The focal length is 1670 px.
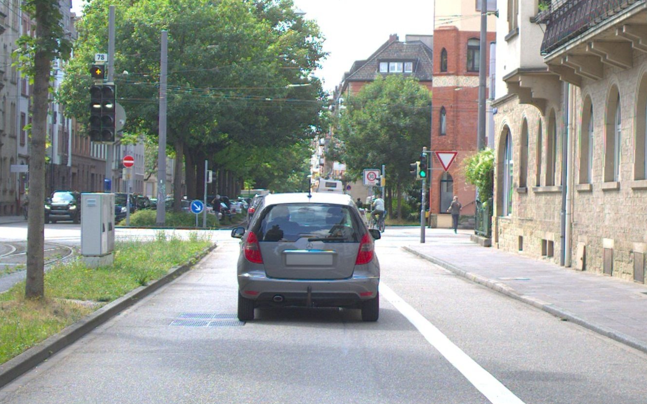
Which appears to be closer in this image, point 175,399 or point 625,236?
point 175,399

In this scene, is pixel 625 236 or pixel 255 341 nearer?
pixel 255 341

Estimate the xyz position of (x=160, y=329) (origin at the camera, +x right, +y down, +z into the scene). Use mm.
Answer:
(-1834, 1432, 18847)

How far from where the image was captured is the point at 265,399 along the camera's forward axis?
12.2 metres

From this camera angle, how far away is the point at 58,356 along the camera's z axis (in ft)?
50.9

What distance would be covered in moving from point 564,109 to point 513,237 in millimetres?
10743

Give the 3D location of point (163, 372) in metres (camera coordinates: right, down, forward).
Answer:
(-1.35, 1.43, 14.20)

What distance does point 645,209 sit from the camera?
3095cm

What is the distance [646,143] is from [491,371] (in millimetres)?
16867

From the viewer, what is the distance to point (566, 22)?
36.0 m

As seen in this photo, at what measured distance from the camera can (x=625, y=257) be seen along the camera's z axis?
107 ft

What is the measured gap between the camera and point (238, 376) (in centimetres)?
1388

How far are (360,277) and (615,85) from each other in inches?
615

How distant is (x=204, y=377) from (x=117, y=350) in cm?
258

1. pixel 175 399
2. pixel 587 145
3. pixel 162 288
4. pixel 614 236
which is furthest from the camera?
pixel 587 145

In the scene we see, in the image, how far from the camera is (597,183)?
36.3m

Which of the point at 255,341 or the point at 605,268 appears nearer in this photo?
the point at 255,341

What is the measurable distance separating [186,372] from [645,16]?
15.1 m

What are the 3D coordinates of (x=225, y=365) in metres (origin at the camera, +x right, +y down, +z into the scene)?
(-0.87, 1.44, 14.83)

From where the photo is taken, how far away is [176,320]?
67.3ft

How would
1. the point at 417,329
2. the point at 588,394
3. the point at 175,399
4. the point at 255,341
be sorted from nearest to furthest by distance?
the point at 175,399, the point at 588,394, the point at 255,341, the point at 417,329

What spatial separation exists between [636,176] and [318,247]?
13.3m

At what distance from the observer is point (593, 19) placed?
32.0 m
